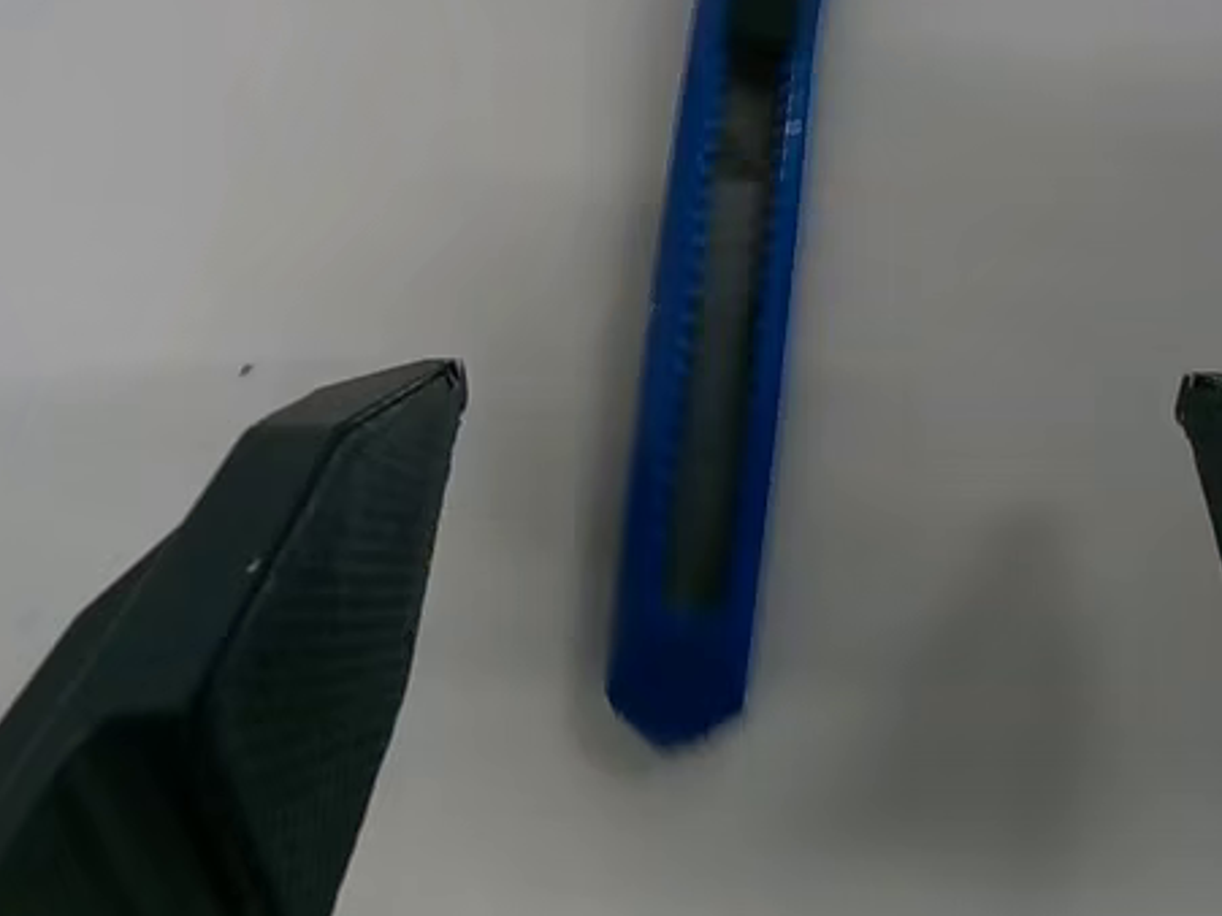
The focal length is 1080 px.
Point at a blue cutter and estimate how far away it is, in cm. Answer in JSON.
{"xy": [727, 245], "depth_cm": 11.7}
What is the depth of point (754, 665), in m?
0.108
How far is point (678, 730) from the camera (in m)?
0.102
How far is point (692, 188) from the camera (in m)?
0.119
